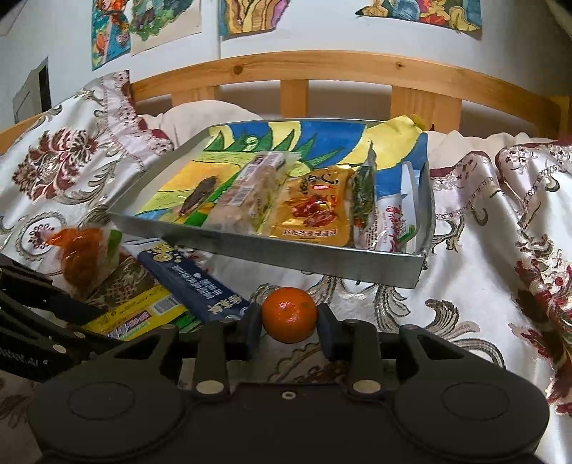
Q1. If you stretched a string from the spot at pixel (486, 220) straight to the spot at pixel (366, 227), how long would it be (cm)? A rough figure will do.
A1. 12 centimeters

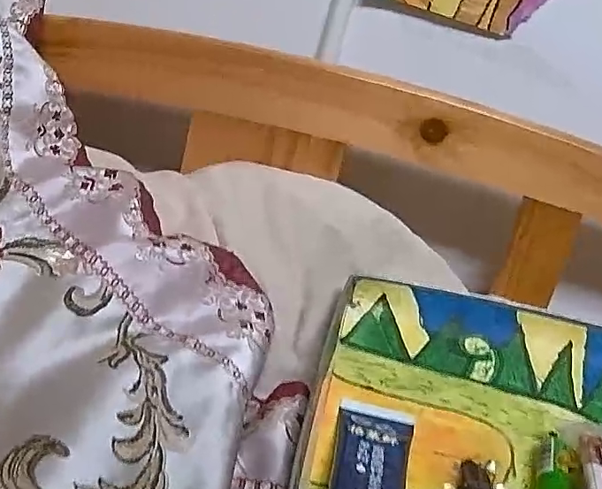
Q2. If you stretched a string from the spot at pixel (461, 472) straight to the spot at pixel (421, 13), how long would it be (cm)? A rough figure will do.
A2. 36 centimeters

